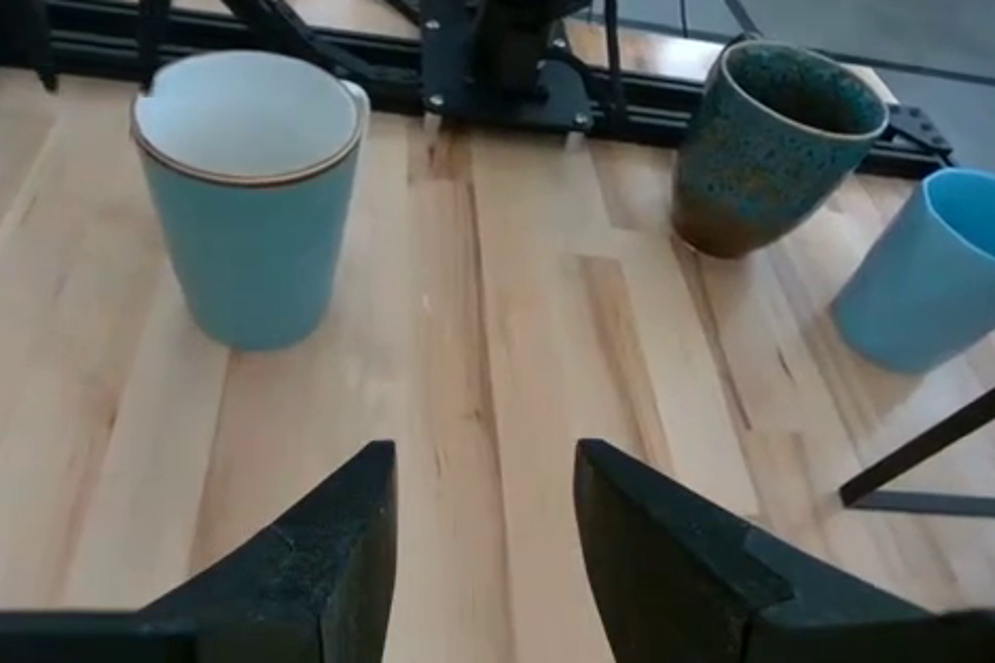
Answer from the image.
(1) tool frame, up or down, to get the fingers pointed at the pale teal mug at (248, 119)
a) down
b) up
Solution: b)
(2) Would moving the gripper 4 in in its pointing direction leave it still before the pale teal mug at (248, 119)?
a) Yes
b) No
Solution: a)
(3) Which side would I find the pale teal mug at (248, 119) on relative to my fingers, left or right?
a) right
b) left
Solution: b)
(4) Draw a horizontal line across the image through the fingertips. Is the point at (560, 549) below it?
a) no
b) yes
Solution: b)
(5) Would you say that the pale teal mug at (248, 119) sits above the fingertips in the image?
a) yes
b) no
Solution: a)
